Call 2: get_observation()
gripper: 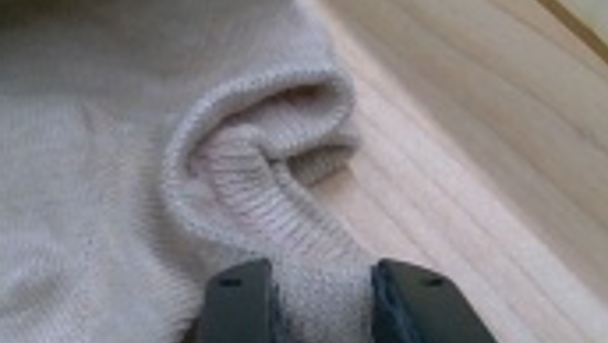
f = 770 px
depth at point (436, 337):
7 centimeters
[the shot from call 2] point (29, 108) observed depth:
12 centimeters
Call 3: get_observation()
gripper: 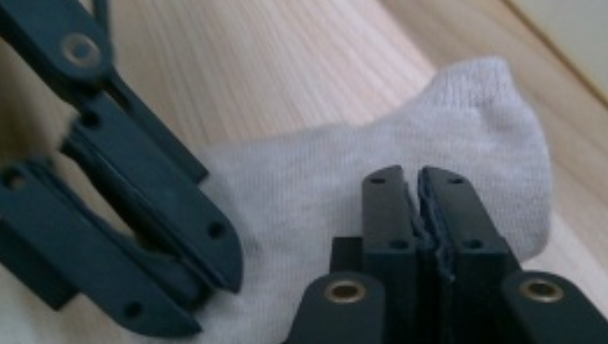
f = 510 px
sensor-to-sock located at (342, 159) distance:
10 centimeters
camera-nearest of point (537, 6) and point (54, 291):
point (54, 291)
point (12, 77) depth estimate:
16 centimeters
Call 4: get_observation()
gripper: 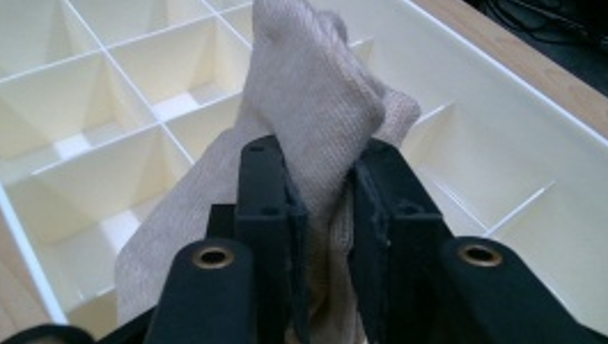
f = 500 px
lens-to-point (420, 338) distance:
8 centimeters
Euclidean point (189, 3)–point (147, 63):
5 centimeters
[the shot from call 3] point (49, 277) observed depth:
9 centimeters
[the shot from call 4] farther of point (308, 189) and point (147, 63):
point (147, 63)
